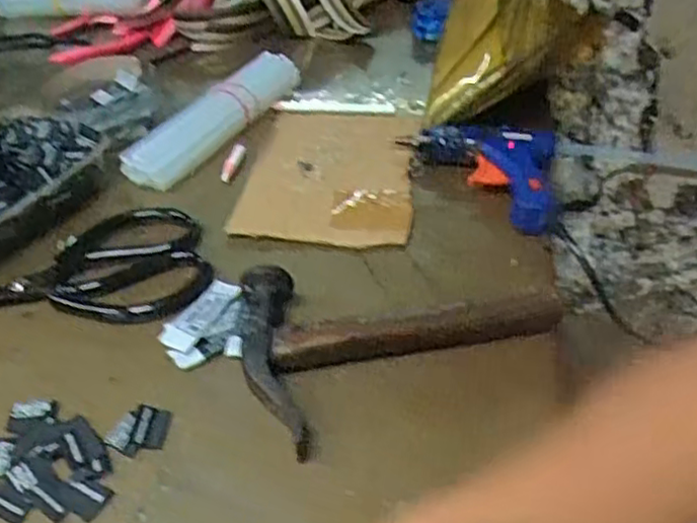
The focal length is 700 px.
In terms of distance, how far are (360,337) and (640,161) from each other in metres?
0.291

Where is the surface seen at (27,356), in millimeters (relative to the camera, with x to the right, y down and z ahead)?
(-193, 57, 419)

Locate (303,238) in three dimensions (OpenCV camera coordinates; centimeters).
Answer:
(-3.1, -1.6, 48.3)

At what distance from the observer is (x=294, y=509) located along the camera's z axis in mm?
335

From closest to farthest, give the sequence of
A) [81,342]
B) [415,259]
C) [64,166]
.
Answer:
[81,342] < [415,259] < [64,166]

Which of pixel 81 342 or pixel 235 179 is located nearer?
pixel 81 342

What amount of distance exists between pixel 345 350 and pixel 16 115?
372 millimetres

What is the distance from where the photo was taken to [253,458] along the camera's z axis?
360 mm

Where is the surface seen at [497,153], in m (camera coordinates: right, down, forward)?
(0.111, -0.080, 0.522)

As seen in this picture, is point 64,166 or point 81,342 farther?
point 64,166

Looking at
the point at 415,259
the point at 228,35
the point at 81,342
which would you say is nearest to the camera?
the point at 81,342

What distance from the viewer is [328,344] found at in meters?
0.389

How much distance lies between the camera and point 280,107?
2.066 feet

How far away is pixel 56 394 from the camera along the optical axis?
39.4cm

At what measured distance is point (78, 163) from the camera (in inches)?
20.69

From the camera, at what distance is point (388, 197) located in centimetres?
52.2

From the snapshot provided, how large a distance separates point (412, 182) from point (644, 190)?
0.185 metres

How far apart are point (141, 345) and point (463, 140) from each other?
28.1 cm

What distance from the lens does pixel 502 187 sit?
507mm

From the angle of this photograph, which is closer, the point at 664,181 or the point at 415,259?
the point at 415,259

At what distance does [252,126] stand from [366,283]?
0.736 feet

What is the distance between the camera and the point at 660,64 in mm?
492

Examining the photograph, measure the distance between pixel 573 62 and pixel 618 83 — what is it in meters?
0.048
